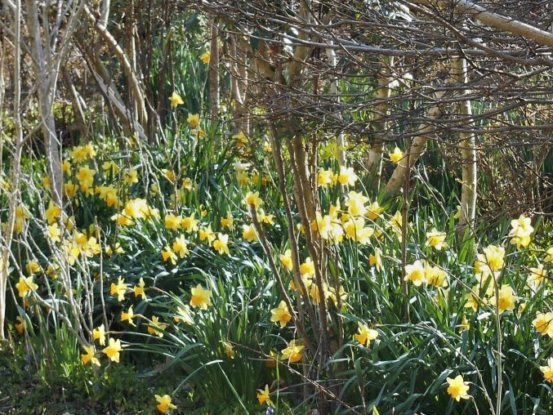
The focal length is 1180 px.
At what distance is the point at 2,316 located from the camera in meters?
5.70

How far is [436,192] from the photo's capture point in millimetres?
6182

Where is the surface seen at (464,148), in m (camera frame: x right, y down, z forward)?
(0.76, -0.24, 4.75)

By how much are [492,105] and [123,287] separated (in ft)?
6.15

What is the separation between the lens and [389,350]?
453cm

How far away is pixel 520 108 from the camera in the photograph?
298 centimetres

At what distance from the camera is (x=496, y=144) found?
12.5ft

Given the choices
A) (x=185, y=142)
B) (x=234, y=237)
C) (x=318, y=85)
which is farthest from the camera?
(x=185, y=142)

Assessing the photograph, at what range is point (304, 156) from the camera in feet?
14.6

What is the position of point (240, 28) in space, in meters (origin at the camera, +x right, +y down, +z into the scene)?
(-0.11, -0.54, 3.57)

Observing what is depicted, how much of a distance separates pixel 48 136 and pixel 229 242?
3.57 ft

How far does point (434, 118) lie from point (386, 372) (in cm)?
179

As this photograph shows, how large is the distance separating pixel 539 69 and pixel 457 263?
2.23m

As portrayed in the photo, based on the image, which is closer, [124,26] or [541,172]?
[541,172]

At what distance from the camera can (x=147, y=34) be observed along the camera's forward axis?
8.50 metres

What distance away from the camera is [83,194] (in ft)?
21.6

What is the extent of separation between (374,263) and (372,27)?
88.0 inches

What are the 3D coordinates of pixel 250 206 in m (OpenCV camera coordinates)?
(-0.11, -0.01, 4.82)

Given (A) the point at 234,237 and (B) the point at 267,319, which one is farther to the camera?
(A) the point at 234,237

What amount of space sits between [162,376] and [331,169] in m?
1.32

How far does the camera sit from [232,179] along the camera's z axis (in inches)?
268

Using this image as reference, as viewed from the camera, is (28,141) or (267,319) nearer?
(267,319)

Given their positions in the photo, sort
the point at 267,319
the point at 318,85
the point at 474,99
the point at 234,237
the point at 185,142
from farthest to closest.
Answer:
the point at 185,142 > the point at 234,237 > the point at 267,319 > the point at 318,85 > the point at 474,99
